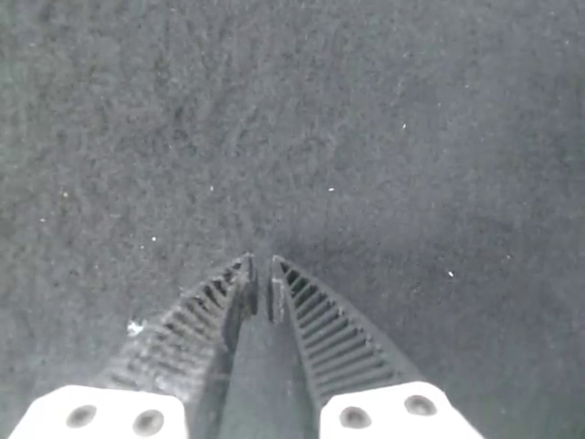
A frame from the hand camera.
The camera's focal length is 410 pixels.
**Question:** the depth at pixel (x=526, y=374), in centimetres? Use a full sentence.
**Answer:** In this image, the depth of pixel (x=526, y=374) is roughly 13.4 centimetres.

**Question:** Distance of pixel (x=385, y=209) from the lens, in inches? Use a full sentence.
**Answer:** Looking through the camera, pixel (x=385, y=209) is about 5.3 inches away.

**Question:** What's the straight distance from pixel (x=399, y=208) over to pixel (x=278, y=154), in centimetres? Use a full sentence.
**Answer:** From pixel (x=399, y=208) to pixel (x=278, y=154) it is 4.3 centimetres.

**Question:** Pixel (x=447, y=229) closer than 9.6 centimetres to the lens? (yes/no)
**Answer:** No.

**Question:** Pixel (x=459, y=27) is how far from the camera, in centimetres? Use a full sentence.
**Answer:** The estimated depth of pixel (x=459, y=27) from the camera is 13.5 centimetres.

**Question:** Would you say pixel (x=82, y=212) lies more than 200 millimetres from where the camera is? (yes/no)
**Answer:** No.

